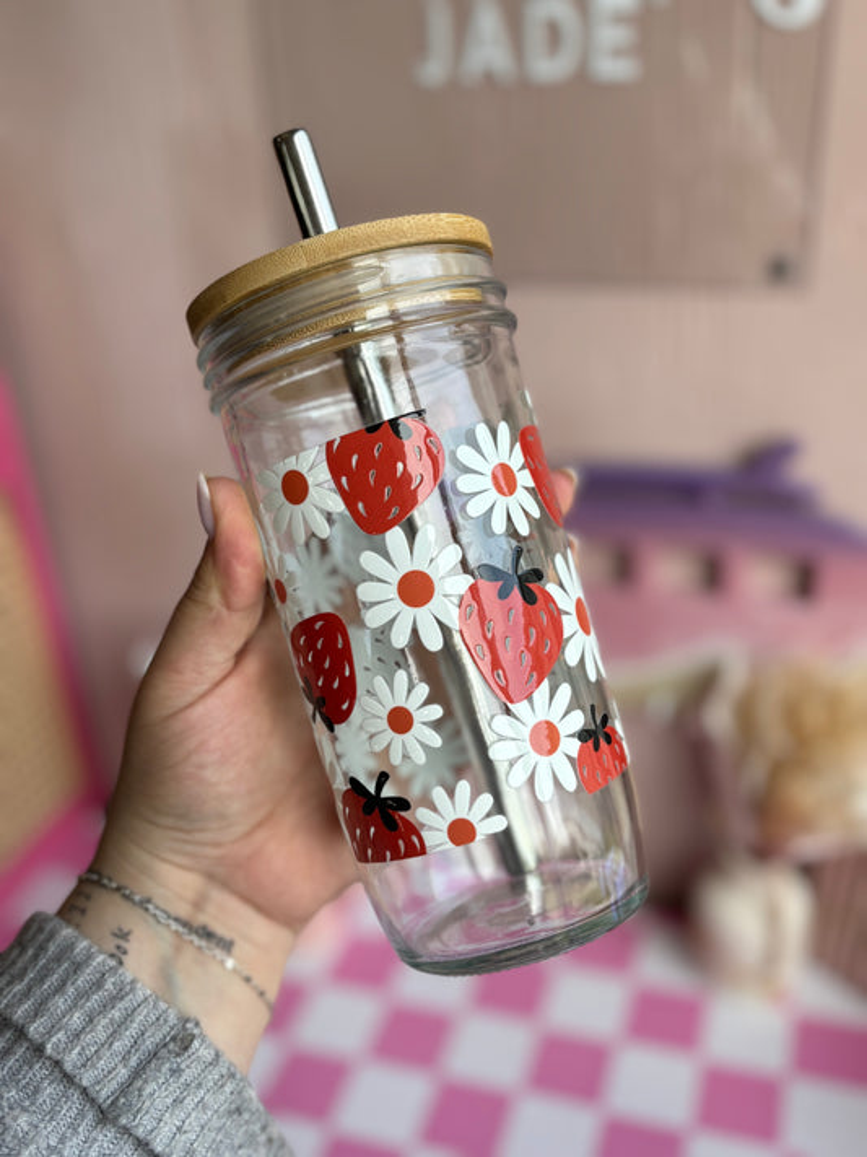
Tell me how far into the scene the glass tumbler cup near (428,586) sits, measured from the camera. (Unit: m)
~0.388 metres.
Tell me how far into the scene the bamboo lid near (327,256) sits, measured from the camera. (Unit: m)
~0.374 metres.
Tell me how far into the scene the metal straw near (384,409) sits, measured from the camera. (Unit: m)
~0.403 metres.
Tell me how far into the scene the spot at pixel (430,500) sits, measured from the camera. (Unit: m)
~0.390 metres.
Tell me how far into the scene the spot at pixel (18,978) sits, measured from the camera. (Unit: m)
~0.418 metres.
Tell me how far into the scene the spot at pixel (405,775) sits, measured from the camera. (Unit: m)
~0.398 metres.
